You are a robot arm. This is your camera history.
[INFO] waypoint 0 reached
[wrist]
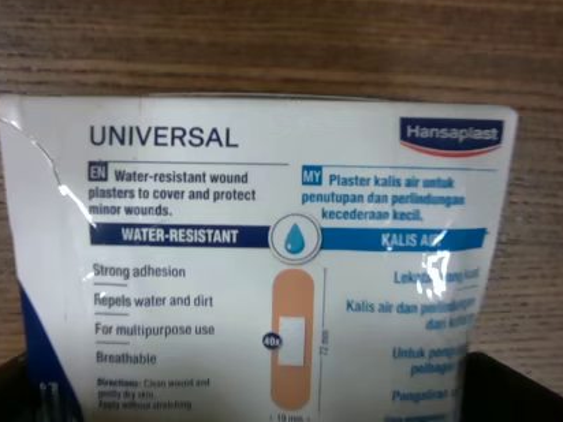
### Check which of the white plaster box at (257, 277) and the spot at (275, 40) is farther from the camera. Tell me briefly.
The spot at (275, 40).

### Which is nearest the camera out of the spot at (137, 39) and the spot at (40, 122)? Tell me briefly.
Looks like the spot at (40, 122).

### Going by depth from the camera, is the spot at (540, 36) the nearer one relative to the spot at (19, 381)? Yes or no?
No

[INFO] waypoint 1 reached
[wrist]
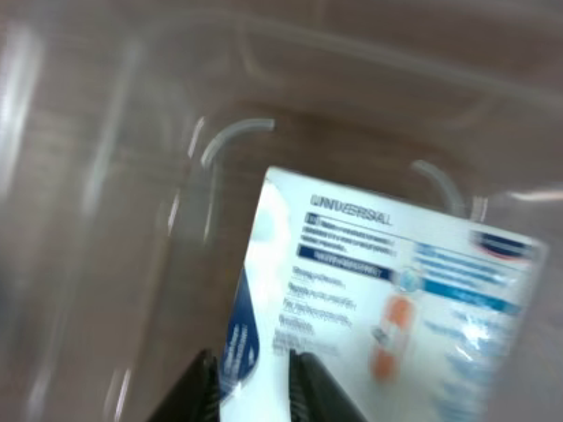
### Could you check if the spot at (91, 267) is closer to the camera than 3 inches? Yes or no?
No

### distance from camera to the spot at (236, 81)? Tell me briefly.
6.6 inches or so.

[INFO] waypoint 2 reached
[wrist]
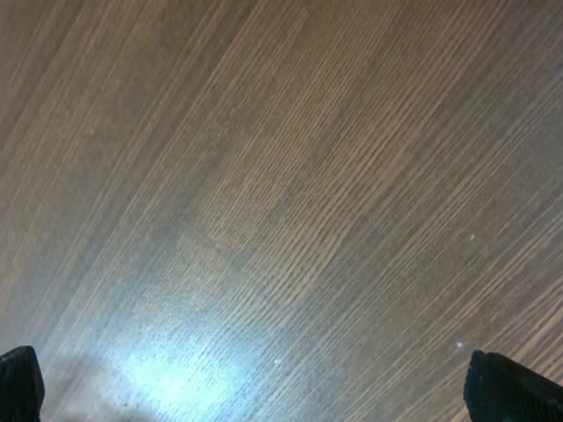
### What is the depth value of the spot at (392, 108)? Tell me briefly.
10.7 inches or so.

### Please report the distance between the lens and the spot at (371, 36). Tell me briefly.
10.7 inches or so.

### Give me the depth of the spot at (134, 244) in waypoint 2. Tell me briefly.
Estimated at 13.2 inches.

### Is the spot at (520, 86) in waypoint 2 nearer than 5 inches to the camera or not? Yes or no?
No

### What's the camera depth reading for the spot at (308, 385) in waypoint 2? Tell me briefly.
The camera is 12.1 inches from the spot at (308, 385) in waypoint 2.

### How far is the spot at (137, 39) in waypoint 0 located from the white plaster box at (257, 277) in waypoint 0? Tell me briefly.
Straight line: 2.5 inches.

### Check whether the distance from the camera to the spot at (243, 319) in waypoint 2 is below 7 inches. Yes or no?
No

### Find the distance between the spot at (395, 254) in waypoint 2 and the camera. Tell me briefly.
Roughly 11.1 inches.

